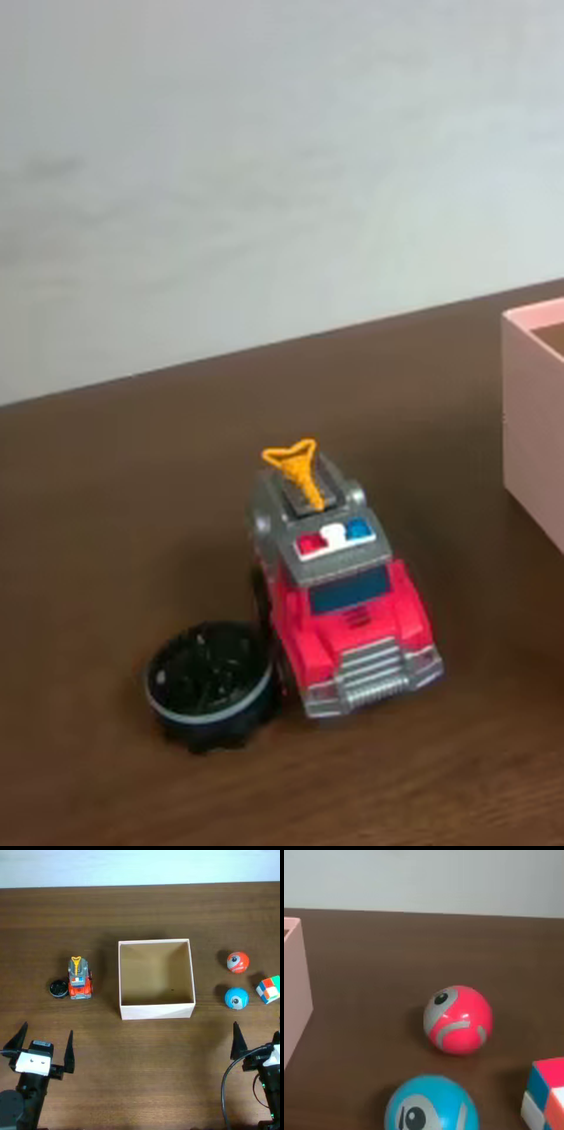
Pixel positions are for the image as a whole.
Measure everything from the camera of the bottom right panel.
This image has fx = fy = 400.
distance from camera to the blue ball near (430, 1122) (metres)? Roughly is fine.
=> approximately 0.23 m
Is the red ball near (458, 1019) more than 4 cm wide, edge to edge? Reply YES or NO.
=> YES
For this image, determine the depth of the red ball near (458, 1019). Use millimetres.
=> approximately 327 mm
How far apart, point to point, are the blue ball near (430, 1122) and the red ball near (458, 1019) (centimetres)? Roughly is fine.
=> approximately 11 cm
